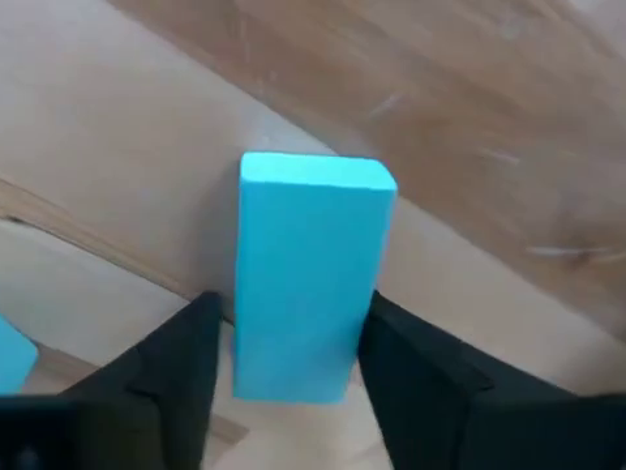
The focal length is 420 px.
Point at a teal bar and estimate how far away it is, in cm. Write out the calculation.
Position in the image: (308, 266)
Endpoints: (235, 274), (376, 283)
Span in pixels = sqrt((376 - 235)^2 + (283 - 274)^2) = 141 px
True span ≈ 2.9 cm
Depth = focal length * true span / span in pixels = 420 * 2.9 / 141 = 8.6 cm
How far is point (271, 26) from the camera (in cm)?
7.4
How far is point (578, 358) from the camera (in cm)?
11.6
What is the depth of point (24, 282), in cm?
10.2
